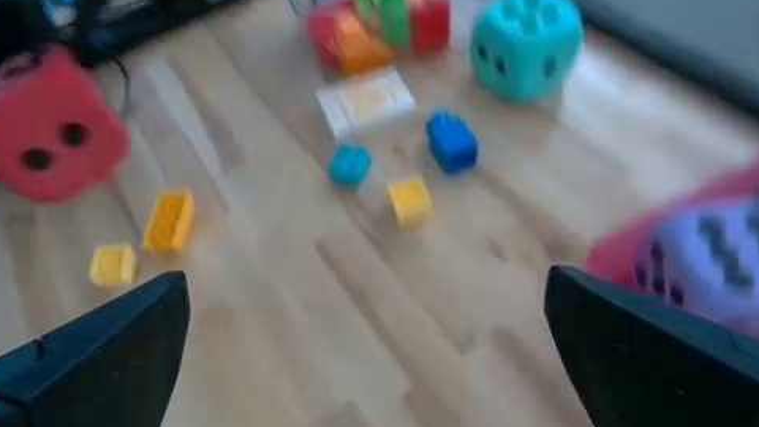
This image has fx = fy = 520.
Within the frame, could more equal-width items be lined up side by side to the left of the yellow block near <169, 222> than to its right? no
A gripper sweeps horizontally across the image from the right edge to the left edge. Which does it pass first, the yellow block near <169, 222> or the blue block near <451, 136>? the blue block
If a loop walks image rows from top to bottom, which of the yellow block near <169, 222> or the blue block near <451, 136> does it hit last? the yellow block
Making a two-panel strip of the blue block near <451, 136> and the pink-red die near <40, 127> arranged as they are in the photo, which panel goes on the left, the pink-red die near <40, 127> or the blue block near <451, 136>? the pink-red die
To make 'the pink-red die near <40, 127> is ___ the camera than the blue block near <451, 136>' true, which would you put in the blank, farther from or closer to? closer to
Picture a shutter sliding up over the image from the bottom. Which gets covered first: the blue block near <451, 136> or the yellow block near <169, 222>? the yellow block
